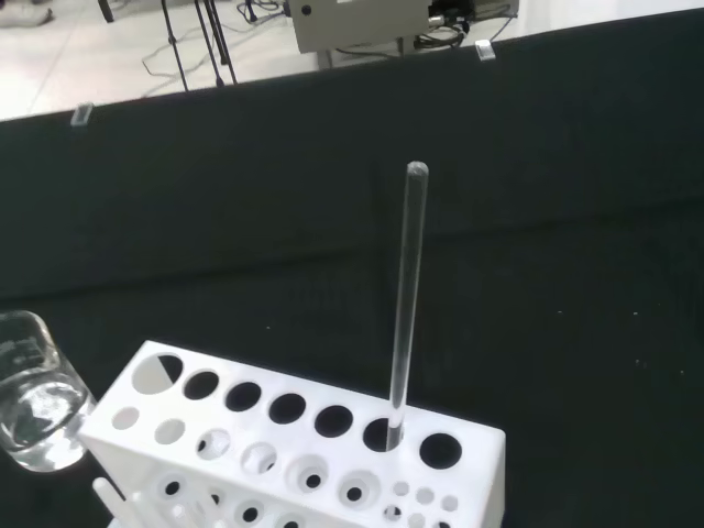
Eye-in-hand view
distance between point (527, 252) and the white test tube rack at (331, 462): 288 mm
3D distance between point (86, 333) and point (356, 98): 400 mm
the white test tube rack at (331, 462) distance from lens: 346 mm
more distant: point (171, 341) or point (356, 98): point (356, 98)
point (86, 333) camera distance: 561 mm
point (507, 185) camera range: 627 mm
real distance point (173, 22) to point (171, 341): 2543 mm
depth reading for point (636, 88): 713 mm
